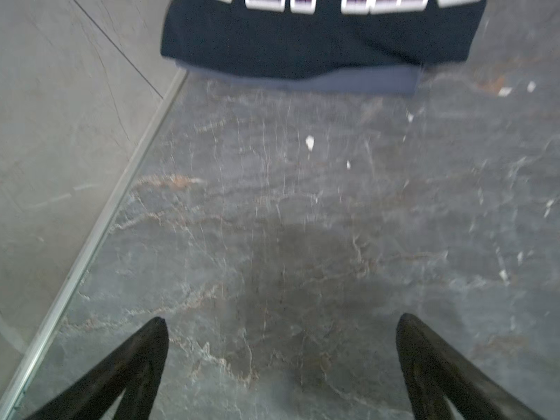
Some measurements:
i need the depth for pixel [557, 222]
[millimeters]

Close to 128 millimeters.

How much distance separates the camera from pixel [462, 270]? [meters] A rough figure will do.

I'd estimate 0.13 meters.

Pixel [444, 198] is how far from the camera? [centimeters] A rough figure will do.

I'd estimate 15 centimeters.

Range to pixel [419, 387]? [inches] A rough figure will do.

I'd estimate 3 inches.

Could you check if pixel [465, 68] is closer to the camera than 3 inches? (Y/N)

N

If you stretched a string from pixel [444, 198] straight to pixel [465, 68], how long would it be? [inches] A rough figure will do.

About 4 inches.

